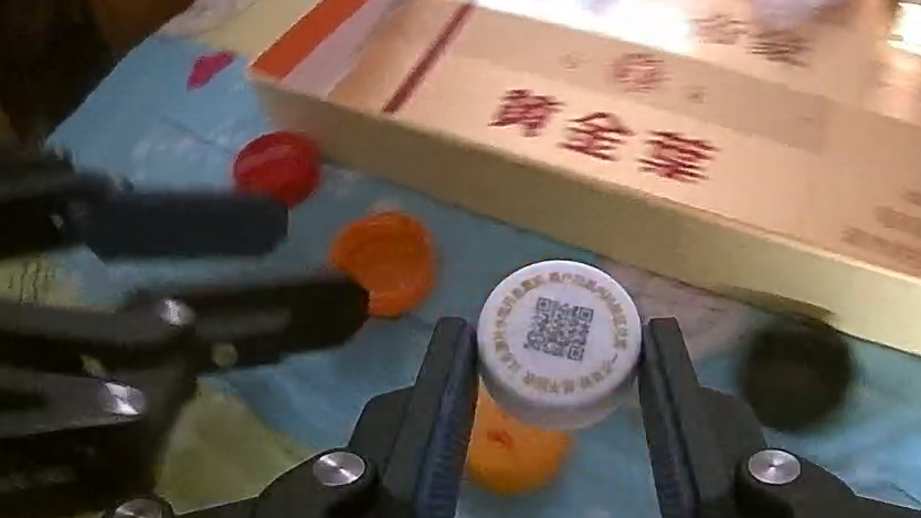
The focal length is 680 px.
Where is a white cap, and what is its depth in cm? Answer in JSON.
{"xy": [560, 334], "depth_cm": 11.6}
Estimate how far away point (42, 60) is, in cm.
24.7
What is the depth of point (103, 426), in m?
0.073
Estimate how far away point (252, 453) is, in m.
0.157
